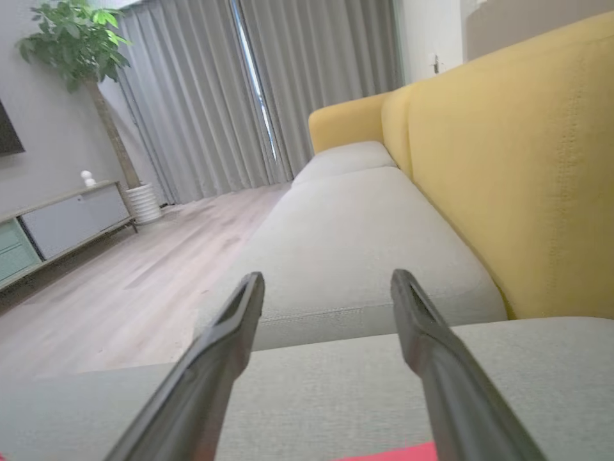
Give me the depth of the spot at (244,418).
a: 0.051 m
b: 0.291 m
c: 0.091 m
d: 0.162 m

b: 0.291 m

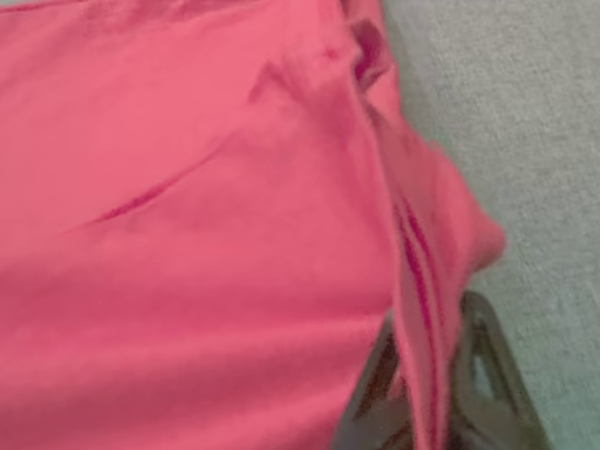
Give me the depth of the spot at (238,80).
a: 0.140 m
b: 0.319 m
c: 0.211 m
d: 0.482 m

c: 0.211 m

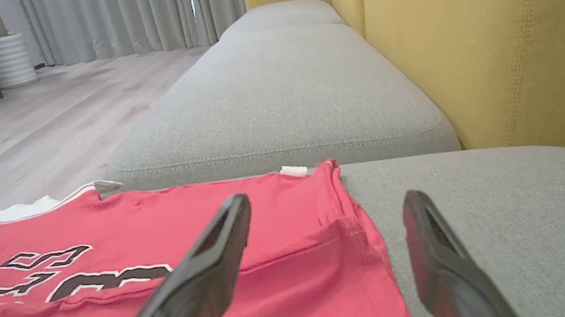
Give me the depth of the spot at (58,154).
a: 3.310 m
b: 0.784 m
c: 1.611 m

c: 1.611 m

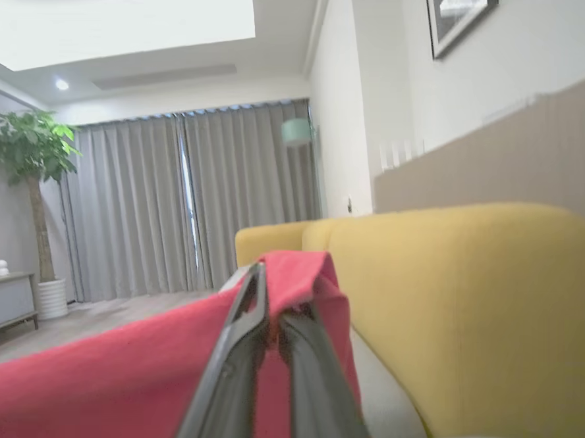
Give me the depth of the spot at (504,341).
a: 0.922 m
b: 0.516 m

b: 0.516 m

